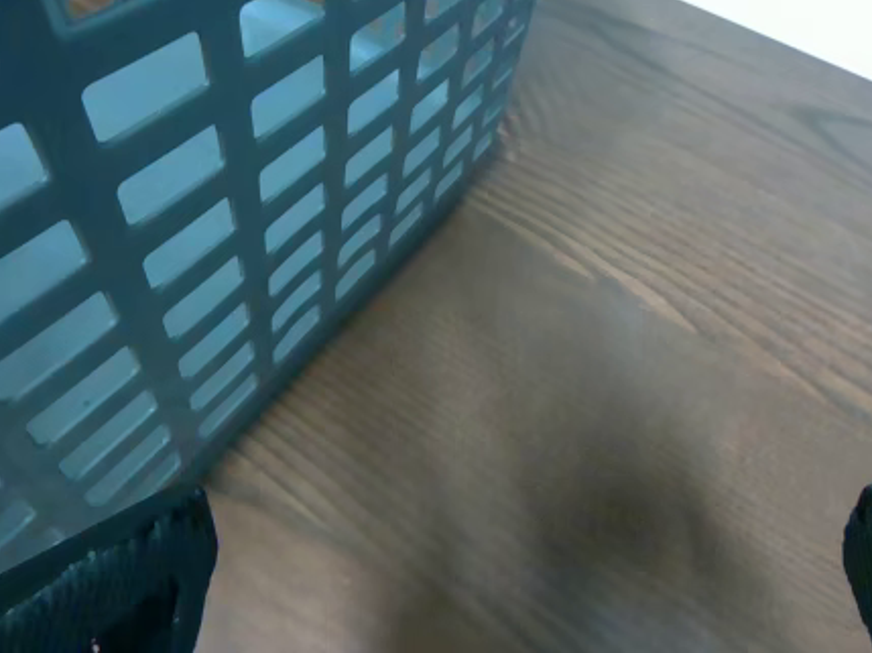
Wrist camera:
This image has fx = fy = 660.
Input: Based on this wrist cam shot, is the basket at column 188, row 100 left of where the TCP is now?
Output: yep
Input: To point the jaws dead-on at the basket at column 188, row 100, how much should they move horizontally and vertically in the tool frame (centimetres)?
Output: left: 6.7; up: 4.8
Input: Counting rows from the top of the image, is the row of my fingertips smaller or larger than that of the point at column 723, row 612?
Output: smaller
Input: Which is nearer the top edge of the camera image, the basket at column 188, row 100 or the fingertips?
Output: the basket at column 188, row 100
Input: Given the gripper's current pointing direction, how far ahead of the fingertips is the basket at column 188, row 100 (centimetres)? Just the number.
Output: 6.4
